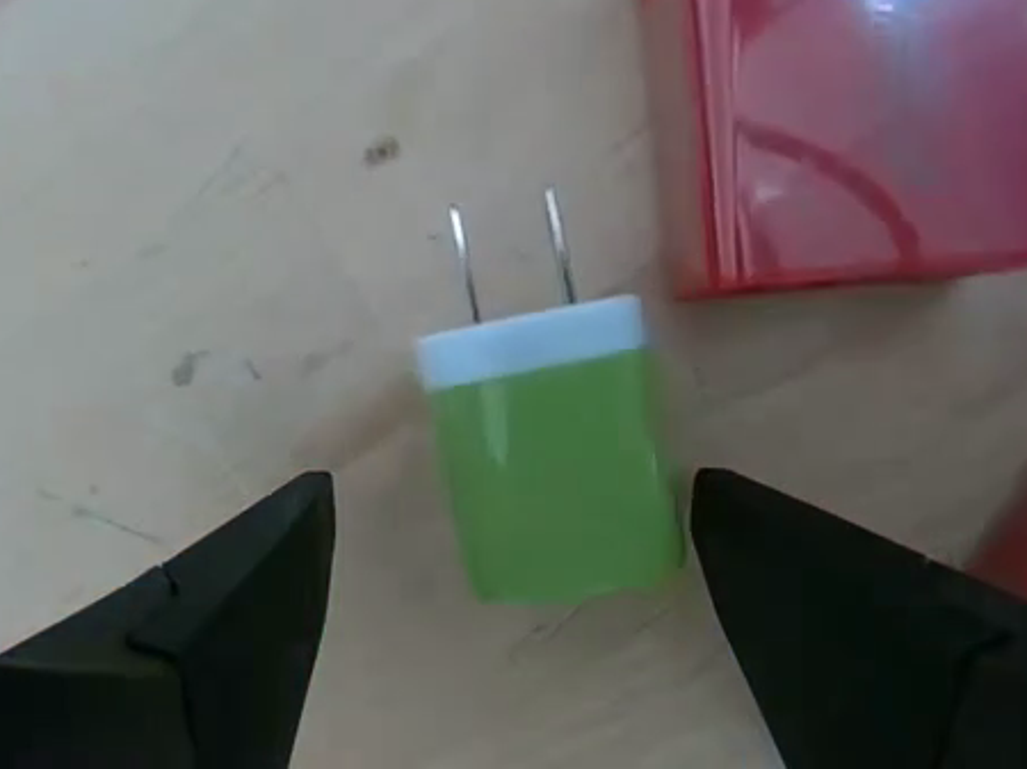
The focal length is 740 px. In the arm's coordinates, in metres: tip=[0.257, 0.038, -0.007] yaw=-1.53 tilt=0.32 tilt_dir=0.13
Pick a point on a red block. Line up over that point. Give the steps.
Red block: pixel (859, 106)
Spot straight below the gripper: (510, 494)
Error right in the image ≈ 0.042 m
Error up in the image ≈ 0.050 m
Image right, in the arm's axes = (cos(yaw), sin(yaw)) = (cos(-1.53), sin(-1.53)) = (0.041, -0.999)
Image up, in the arm's axes = (-sin(yaw), cos(yaw)) = (0.999, 0.041)
Move = error right * image right + error up * image up = 0.042 * (0.041, -0.999) + 0.050 * (0.999, 0.041) = (0.052, -0.040) m
New position = tip + move = (0.257, 0.038) + (0.052, -0.040) = (0.309, -0.002) m
Length of the move = sqrt(0.052^2 + (-0.040)^2) = 0.066 m
Lined up to begin with (within 0.02 m)? 0.066 >= 0.02, so no
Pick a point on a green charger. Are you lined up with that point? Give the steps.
Green charger: pixel (551, 473)
Spot straight below the gripper: (510, 494)
Error right in the image ≈ 0.004 m
Error up in the image ≈ 0.005 m
Image right, in the arm's axes = (cos(yaw), sin(yaw)) = (cos(-1.53), sin(-1.53)) = (0.041, -0.999)
Image up, in the arm's axes = (-sin(yaw), cos(yaw)) = (0.999, 0.041)
Move = error right * image right + error up * image up = 0.004 * (0.041, -0.999) + 0.005 * (0.999, 0.041) = (0.005, -0.004) m
New position = tip + move = (0.257, 0.038) + (0.005, -0.004) = (0.262, 0.034) m
Length of the move = sqrt(0.005^2 + (-0.004)^2) = 0.006 m
Lined up (within 0.02 m)? 0.006 < 0.02, so yes
